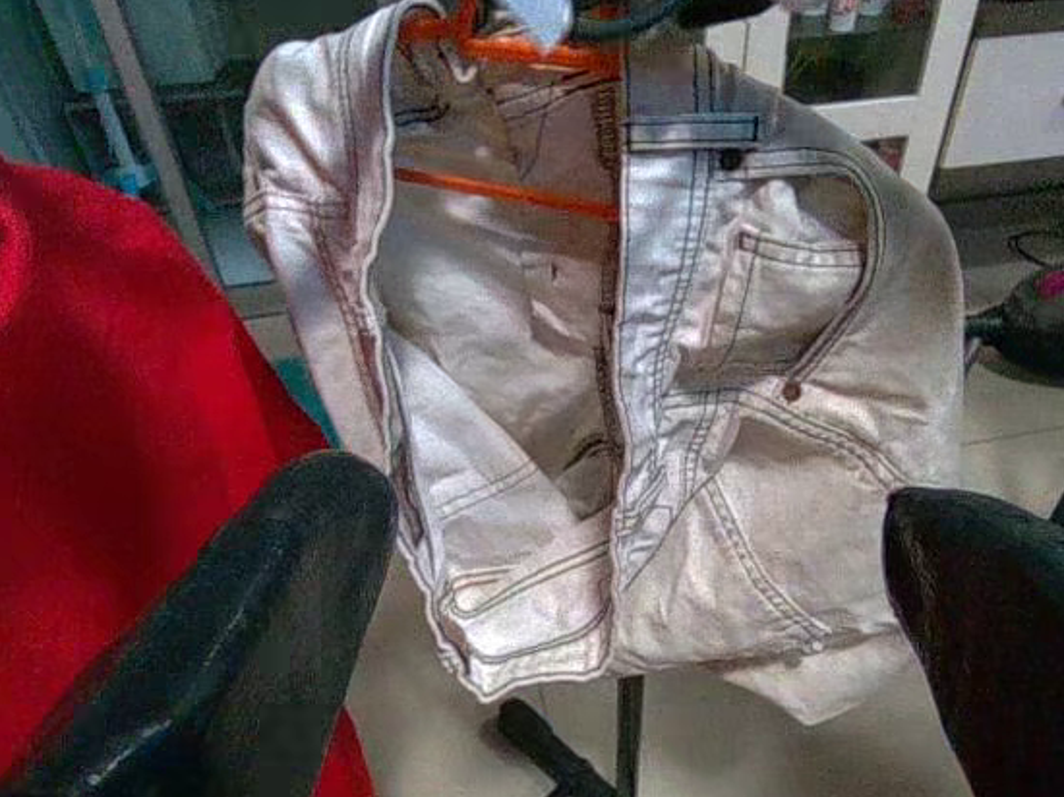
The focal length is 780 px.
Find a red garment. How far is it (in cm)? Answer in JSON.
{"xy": [118, 414], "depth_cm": 30.0}
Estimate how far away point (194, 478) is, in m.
0.345
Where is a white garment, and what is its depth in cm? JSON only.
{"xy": [643, 430], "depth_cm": 34.7}
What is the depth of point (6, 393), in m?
0.234
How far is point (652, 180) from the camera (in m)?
0.299
